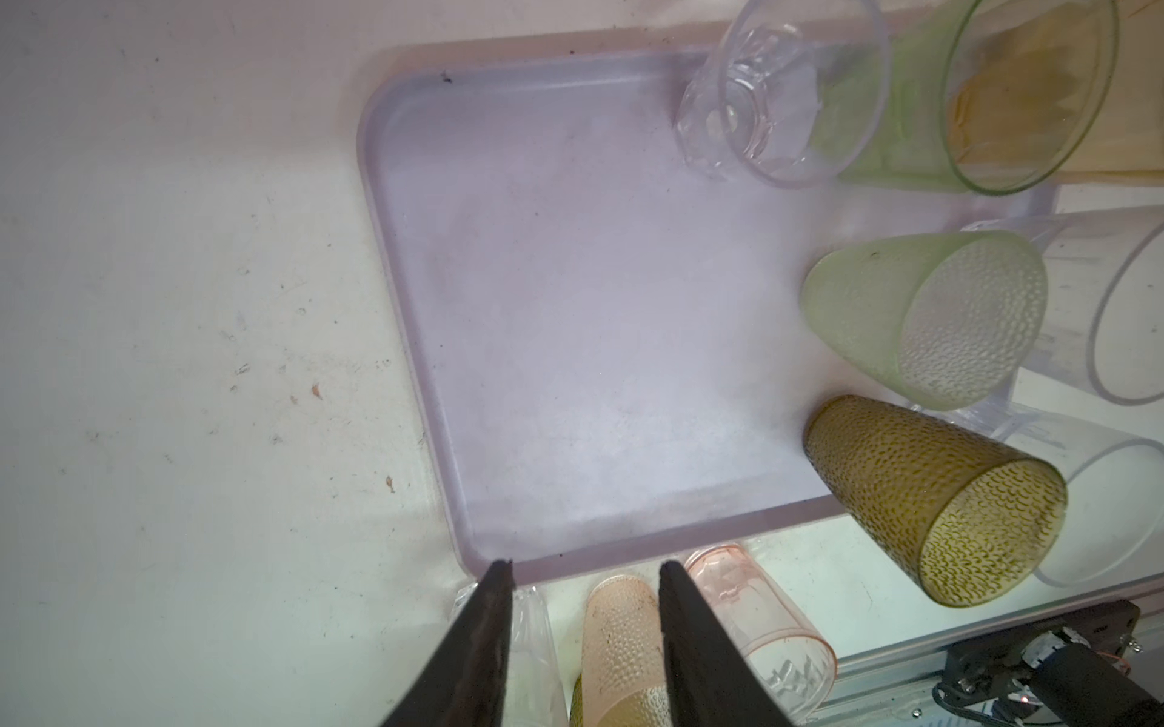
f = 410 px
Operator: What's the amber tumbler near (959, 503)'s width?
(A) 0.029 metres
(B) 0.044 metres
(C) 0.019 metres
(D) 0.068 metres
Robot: D
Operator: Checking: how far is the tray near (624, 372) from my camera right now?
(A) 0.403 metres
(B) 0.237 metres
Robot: B
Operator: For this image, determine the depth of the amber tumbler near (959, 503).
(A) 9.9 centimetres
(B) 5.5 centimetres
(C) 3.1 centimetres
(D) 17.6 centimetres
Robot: D
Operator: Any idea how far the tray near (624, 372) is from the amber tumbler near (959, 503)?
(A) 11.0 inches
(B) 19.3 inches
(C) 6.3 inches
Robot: C
